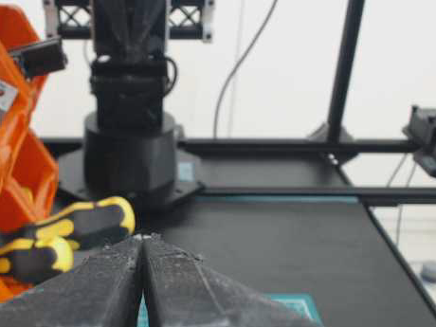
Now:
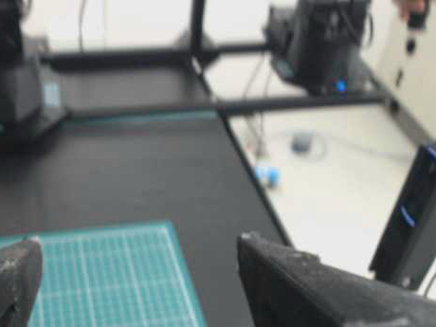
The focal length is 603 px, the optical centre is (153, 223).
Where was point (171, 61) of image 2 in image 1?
[306, 155]
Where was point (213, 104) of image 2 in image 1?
[354, 189]
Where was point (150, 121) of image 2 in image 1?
[285, 203]
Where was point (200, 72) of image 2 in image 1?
[337, 165]
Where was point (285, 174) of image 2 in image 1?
hidden
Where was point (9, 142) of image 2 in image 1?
[140, 209]
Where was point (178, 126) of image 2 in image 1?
[315, 209]
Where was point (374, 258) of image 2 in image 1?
out of view
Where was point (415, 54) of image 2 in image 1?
out of view
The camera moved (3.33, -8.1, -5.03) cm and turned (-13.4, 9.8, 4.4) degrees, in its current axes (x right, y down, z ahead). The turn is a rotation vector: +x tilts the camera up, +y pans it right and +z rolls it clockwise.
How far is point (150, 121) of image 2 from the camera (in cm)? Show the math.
Match in image 1: (285, 203)
Lens distortion: small
Without the rotation = (285, 203) rotated by (13.4, -9.8, -4.4) degrees = (175, 54)
Disparity in y = 54 - 121 = -67 px
Pixels from centre = 54 - 223 = -169 px
Depth = (focal length * move down - pixels from centre * move ahead) / disparity = (603 * (-8.1) - (-169) * (-5.03)) / (-67) = (-4884.3 - 850.07) / (-67) = -5734.37 / (-67) = 85.6 cm
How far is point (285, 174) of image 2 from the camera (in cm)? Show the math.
Match in image 1: hidden, so can't triangulate
Estimated depth ≈ 198.0 cm
